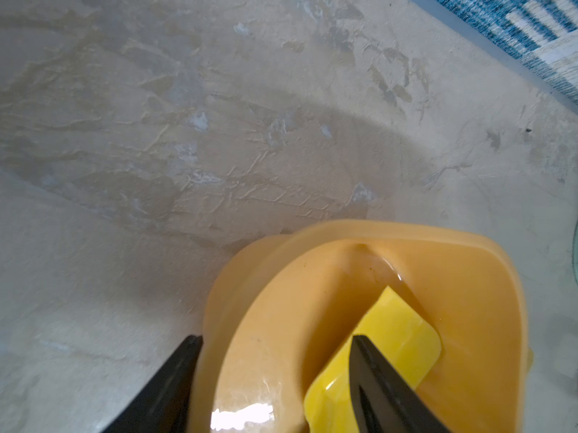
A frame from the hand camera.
What's the depth to the point at x=108, y=95?
A. 0.012 m
B. 0.101 m
C. 0.050 m
D. 0.024 m
Answer: B
which is deeper the point at x=459, y=386 or the point at x=29, y=44
A. the point at x=459, y=386
B. the point at x=29, y=44
Answer: A
Please compare the point at x=403, y=25 and the point at x=123, y=263 and say which is nearer to the camera.
A. the point at x=403, y=25
B. the point at x=123, y=263
Answer: B
Estimate depth: the point at x=377, y=154.
A. 0.260 m
B. 0.110 m
C. 0.399 m
D. 0.169 m
Answer: D
At what distance from the camera does the point at x=82, y=81 appear?
A. 0.097 m
B. 0.171 m
Answer: A
